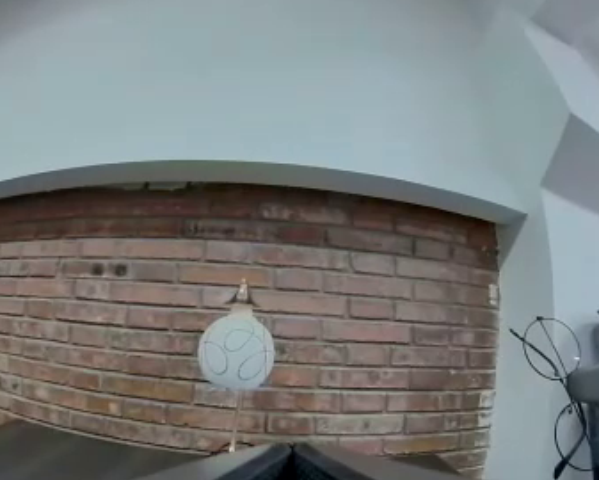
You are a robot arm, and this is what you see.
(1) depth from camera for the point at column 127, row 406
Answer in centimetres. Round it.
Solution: 51 centimetres
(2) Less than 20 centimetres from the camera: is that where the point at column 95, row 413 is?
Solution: no
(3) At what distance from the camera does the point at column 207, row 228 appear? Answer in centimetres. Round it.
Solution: 67 centimetres
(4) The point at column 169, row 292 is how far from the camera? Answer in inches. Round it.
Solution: 24 inches
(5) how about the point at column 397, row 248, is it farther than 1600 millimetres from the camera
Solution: no
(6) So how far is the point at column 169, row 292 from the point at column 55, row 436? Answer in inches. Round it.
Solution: 20 inches
